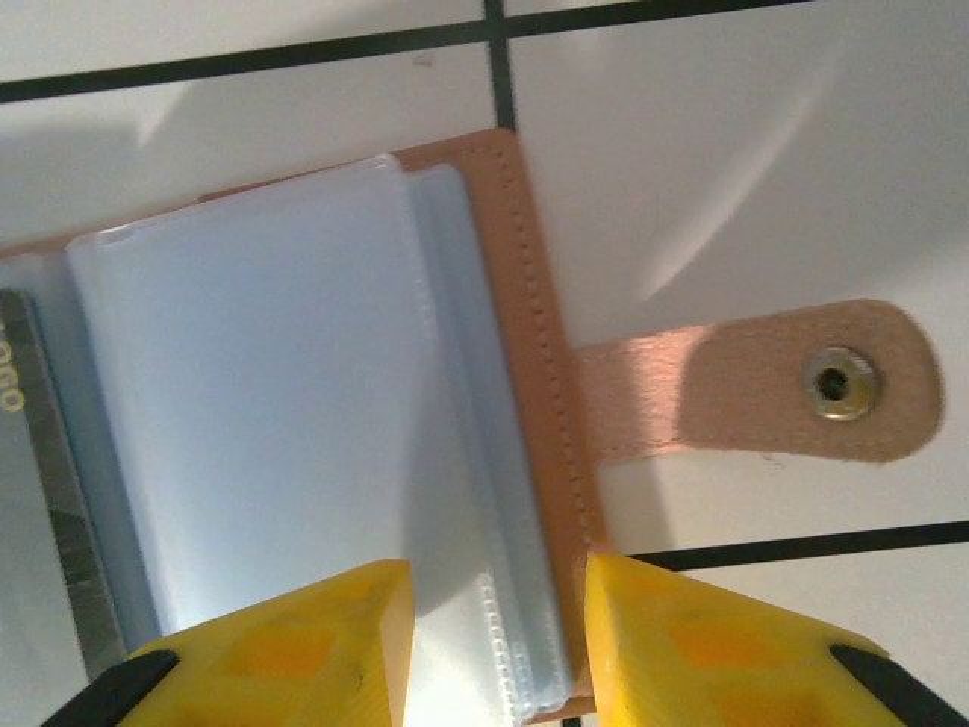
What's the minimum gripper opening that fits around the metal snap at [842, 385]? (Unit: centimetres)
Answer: 1.3 centimetres
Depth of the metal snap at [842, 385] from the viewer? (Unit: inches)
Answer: 4.2 inches
